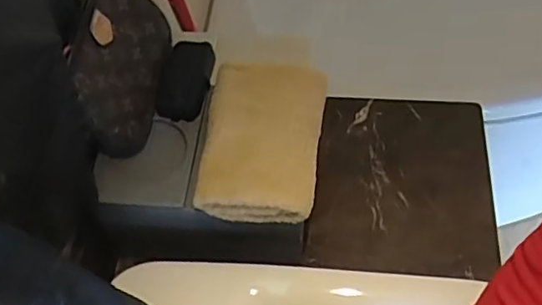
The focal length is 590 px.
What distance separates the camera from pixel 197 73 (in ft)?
2.274

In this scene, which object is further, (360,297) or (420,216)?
(420,216)

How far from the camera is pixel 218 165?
57.3 cm

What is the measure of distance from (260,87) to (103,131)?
0.168m

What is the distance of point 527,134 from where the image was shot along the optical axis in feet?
3.944

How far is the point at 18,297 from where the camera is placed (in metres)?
0.366

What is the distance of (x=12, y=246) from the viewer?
0.344 metres

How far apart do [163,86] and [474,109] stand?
17.80 inches

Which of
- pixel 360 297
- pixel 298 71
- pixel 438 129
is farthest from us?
pixel 438 129

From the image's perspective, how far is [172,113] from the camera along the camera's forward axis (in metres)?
0.669

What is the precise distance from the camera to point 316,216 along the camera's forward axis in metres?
0.725

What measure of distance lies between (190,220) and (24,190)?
0.558 ft

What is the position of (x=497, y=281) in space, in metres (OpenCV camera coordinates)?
(0.162, 0.092, 0.415)

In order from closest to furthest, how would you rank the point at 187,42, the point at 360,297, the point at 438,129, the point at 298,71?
the point at 360,297 → the point at 298,71 → the point at 187,42 → the point at 438,129

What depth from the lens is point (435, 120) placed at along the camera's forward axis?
0.826m

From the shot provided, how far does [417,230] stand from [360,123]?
7.30 inches

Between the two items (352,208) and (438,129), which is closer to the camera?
(352,208)

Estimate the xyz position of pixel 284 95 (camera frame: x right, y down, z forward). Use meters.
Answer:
(0.014, -0.061, 0.629)

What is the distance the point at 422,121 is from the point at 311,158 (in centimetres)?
28.5

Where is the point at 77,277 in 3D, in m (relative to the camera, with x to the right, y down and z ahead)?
(-0.129, 0.083, 0.388)

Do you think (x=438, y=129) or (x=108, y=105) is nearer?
(x=108, y=105)

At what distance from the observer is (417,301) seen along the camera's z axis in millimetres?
579

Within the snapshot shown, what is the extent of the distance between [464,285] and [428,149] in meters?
0.266
